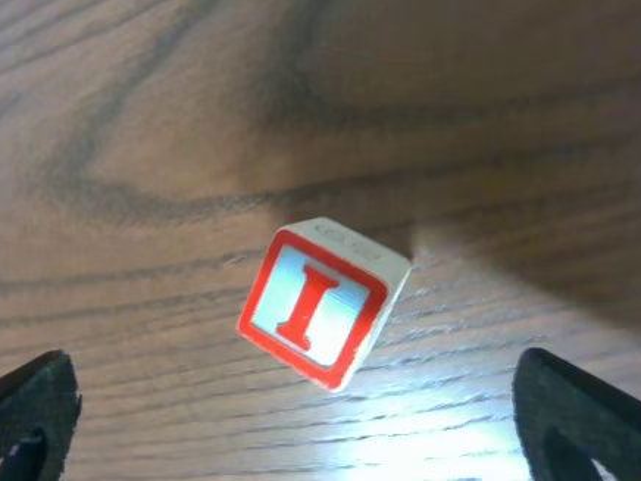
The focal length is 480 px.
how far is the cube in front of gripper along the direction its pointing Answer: 2 cm
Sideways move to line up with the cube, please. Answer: Right: 1 cm
